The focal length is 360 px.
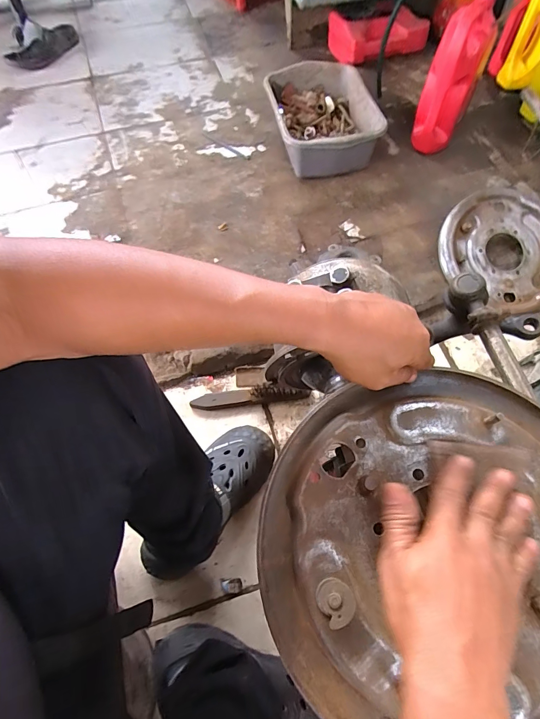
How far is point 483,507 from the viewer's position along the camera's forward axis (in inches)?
10.51

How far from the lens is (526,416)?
326 mm

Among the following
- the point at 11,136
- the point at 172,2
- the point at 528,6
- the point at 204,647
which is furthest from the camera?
the point at 172,2

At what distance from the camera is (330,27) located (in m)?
1.087

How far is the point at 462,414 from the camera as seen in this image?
12.35 inches

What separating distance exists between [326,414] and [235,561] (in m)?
0.406

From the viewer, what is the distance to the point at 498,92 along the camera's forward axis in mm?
1047

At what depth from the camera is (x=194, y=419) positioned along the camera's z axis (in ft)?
2.368

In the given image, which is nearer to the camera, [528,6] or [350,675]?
[350,675]

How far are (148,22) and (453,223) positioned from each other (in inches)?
46.99

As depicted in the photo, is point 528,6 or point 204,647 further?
point 528,6

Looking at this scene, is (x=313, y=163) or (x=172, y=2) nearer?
(x=313, y=163)

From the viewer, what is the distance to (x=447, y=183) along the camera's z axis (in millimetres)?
956

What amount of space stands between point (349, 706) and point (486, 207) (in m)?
0.922

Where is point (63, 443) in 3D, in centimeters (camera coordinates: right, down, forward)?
(-15.5, 6.7, 28.7)

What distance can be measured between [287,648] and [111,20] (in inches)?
68.18

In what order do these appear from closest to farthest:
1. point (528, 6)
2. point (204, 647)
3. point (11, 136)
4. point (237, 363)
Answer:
1. point (204, 647)
2. point (237, 363)
3. point (528, 6)
4. point (11, 136)

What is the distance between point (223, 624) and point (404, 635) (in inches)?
17.78

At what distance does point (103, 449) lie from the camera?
29.8 centimetres

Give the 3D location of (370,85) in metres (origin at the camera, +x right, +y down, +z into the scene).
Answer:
(0.299, -0.780, 1.100)

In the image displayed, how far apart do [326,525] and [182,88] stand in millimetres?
1309

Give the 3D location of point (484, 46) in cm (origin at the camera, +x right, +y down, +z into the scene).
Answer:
(46.1, -65.6, 79.8)

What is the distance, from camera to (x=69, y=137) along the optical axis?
1113 millimetres
